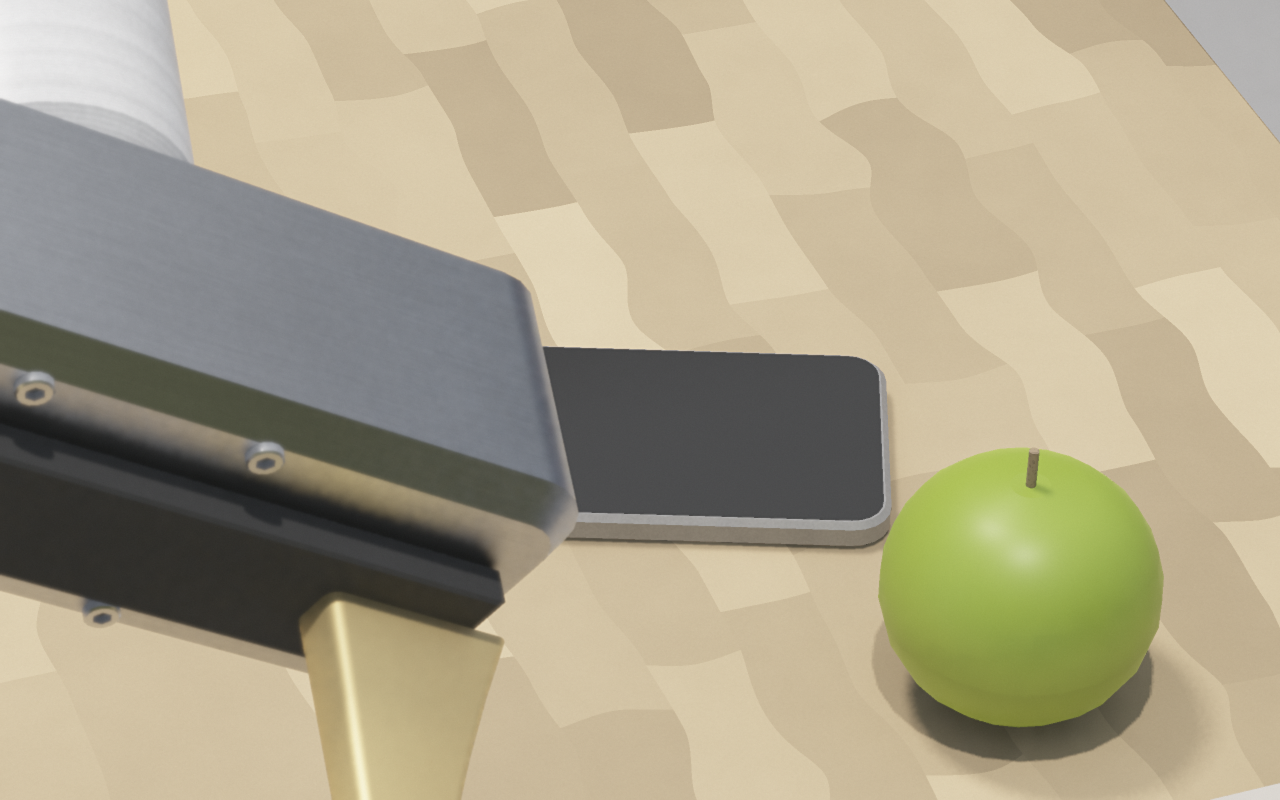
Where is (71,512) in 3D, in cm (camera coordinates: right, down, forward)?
(-7.0, 1.4, 54.3)

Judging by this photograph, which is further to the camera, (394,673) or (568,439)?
(568,439)

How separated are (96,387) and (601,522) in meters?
0.57

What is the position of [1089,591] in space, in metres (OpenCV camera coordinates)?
(0.104, 0.044, 1.021)

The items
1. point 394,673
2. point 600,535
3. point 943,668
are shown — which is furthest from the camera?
point 600,535

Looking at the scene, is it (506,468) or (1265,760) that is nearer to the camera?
(506,468)

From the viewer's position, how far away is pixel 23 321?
1.730ft

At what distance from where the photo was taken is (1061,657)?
102.2cm

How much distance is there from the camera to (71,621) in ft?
3.55

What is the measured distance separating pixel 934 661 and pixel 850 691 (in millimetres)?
41

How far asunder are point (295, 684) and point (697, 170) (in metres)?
0.24

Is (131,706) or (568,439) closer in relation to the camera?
(131,706)

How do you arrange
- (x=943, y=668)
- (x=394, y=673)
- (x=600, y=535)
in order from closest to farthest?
(x=394, y=673), (x=943, y=668), (x=600, y=535)

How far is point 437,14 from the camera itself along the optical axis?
1.30 meters

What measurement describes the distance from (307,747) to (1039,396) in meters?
0.23

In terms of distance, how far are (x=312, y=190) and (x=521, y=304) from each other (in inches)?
25.23

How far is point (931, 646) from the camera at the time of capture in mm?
1030

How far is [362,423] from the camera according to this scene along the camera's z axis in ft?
1.83

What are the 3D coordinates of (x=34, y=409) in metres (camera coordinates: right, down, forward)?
(-0.073, 0.001, 0.535)

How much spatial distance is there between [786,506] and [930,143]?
181 millimetres

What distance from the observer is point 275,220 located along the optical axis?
0.57 metres

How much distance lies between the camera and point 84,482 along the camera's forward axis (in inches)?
21.23

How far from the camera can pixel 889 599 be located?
1.04m
